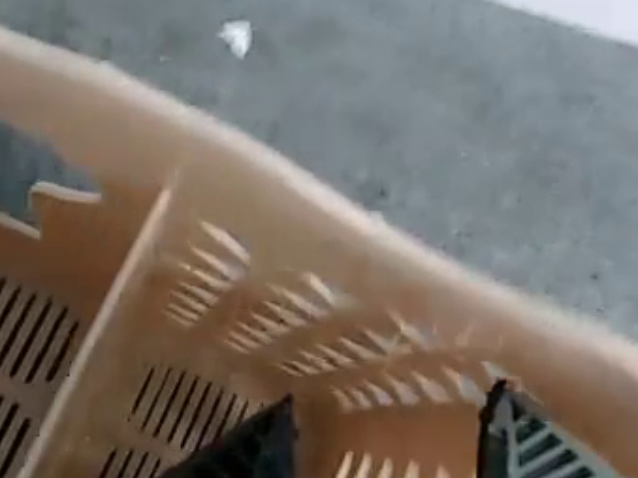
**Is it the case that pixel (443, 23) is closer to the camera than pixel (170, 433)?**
No

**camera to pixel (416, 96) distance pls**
12.4 inches

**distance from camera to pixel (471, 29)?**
13.1 inches

